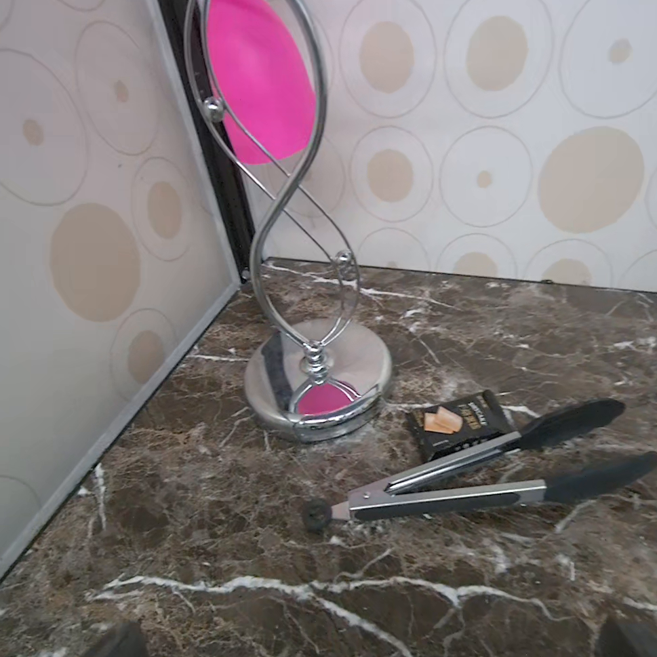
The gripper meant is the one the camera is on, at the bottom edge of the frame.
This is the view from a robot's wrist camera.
The side offset from the fingertips to the black snack packet works out to 3 inches to the right.
